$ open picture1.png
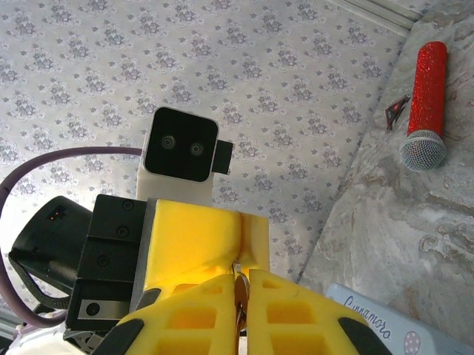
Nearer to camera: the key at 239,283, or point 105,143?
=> the key at 239,283
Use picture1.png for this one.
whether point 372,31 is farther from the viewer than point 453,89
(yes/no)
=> yes
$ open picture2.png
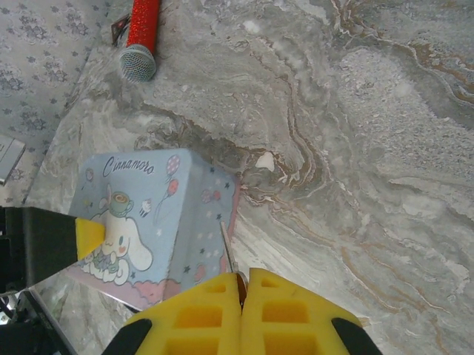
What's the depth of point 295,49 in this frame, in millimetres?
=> 297 mm
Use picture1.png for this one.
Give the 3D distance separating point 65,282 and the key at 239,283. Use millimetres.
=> 174 mm
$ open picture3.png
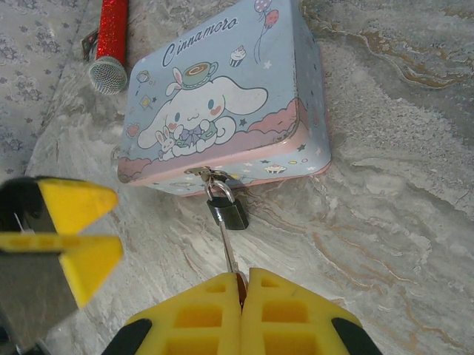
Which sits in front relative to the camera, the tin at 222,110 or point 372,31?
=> the tin at 222,110
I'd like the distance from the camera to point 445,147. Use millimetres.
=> 186 mm
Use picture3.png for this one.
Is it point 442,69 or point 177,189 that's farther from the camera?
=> point 177,189
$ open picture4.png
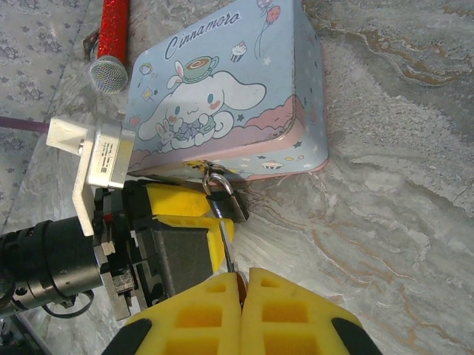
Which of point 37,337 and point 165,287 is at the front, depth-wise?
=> point 165,287
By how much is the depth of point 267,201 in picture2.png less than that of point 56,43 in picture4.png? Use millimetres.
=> 376 mm
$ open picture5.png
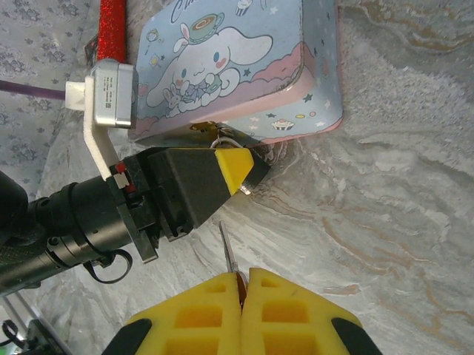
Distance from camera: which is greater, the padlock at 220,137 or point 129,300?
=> point 129,300
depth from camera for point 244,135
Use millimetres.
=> 230 mm
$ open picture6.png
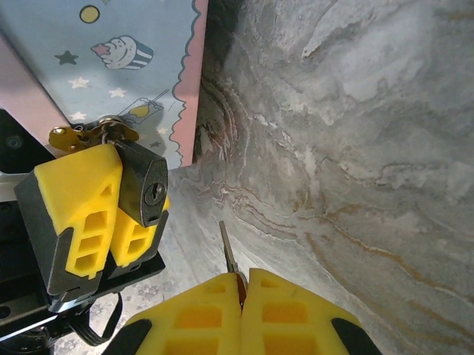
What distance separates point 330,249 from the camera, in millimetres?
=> 93 mm
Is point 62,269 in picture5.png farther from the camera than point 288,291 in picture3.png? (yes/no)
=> yes
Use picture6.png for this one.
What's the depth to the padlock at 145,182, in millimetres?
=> 124 mm
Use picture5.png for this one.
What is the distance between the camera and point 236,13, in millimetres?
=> 199 mm
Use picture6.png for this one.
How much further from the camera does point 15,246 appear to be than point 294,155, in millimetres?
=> 46 mm
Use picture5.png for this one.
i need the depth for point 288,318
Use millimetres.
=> 72 mm
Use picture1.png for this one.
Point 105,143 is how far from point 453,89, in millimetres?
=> 680 mm
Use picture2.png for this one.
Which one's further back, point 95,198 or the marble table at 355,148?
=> point 95,198
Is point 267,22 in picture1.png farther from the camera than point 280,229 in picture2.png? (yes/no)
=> yes
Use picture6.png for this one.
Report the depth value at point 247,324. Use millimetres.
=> 61 mm
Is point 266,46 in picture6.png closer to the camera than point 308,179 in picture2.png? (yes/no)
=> yes
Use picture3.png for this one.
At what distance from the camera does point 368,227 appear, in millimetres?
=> 200 mm
